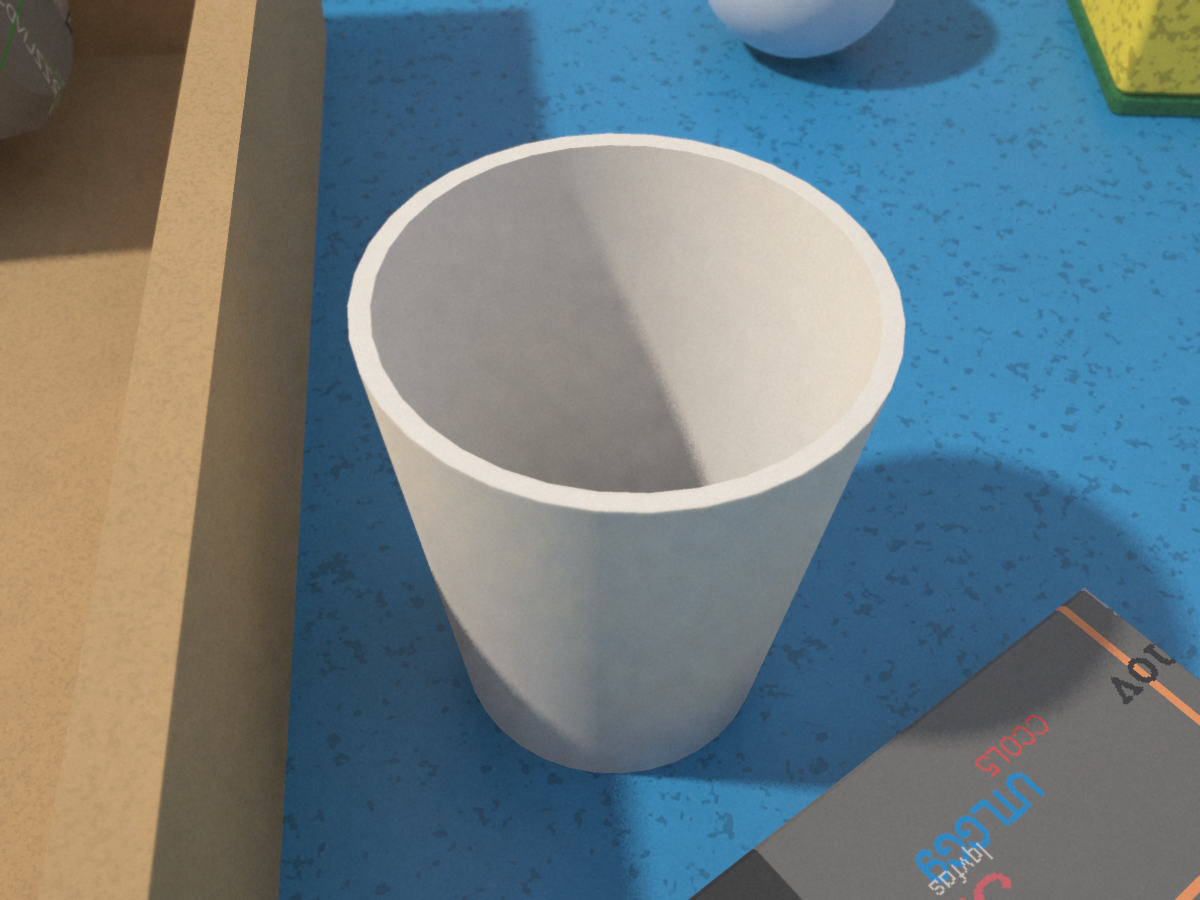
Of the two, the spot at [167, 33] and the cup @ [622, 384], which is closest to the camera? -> The cup @ [622, 384].
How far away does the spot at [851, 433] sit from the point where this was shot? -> 17.3 centimeters.
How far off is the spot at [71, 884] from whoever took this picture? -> 14.2 centimeters.
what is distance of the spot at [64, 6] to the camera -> 32.9 centimeters.
